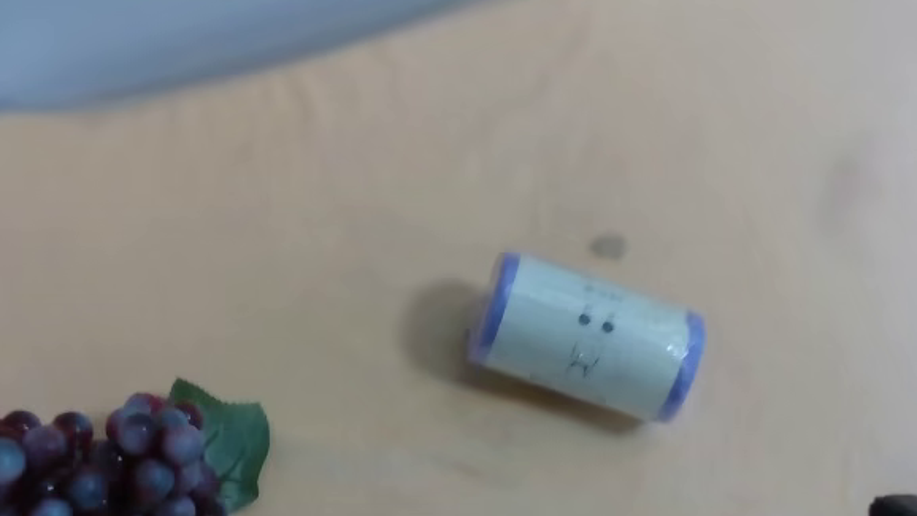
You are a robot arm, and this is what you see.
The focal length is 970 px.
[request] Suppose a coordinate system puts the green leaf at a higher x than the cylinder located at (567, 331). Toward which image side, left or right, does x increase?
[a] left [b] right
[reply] a
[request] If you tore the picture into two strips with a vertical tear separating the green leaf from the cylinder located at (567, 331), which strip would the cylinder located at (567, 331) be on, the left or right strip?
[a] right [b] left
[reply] a
